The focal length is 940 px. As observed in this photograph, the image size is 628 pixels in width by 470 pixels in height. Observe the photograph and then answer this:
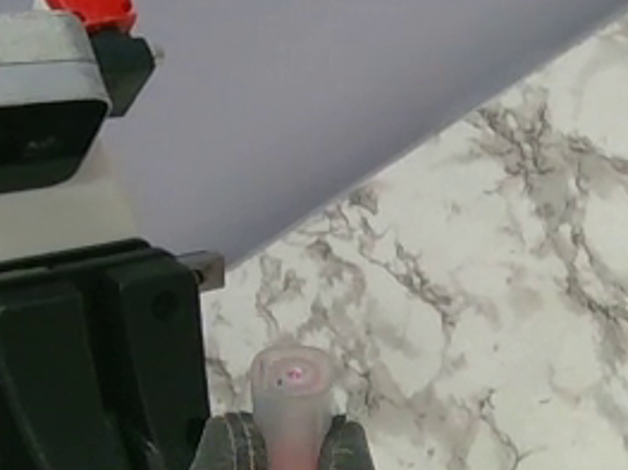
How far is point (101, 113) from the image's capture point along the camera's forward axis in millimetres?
203

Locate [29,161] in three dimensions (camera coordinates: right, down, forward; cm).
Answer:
(-6.2, -1.6, 20.9)

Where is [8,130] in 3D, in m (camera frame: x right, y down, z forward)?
(-0.062, -0.021, 0.195)

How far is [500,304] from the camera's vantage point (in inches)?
24.36

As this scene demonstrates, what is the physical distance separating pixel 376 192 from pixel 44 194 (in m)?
0.544

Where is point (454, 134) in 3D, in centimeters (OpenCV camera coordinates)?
(11.3, -7.9, 75.8)

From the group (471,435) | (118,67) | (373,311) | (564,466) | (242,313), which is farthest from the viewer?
(242,313)

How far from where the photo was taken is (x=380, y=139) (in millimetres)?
809

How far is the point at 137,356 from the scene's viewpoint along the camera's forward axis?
0.716ft

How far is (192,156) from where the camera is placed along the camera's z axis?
0.756 meters

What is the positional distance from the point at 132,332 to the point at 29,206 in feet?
0.124

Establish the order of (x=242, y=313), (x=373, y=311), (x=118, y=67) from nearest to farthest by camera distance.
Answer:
(x=118, y=67), (x=373, y=311), (x=242, y=313)

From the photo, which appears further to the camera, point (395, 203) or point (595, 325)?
point (395, 203)

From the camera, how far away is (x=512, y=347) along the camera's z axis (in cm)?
59.1

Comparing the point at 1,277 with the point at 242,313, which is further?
the point at 242,313

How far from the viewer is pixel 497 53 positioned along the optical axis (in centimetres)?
80.6

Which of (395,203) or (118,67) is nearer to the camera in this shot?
(118,67)

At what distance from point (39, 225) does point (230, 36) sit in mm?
515

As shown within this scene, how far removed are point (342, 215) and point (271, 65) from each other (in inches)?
5.08

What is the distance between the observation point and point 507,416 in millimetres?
557

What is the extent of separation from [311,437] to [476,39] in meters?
0.704

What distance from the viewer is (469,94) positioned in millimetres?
818

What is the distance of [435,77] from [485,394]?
32.1cm
